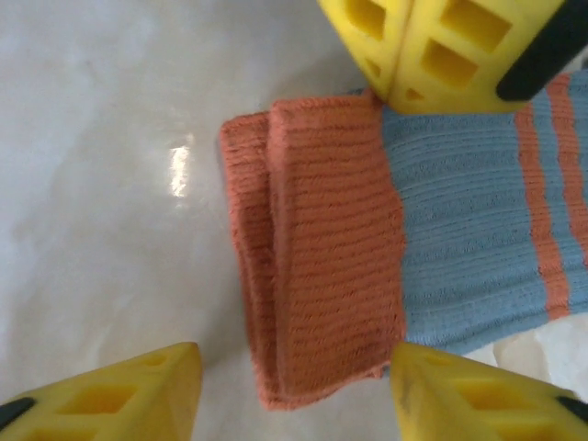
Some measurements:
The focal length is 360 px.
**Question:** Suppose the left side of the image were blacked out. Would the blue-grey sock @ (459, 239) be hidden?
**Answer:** no

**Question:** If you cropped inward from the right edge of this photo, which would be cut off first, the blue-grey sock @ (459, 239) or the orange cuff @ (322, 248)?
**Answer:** the blue-grey sock

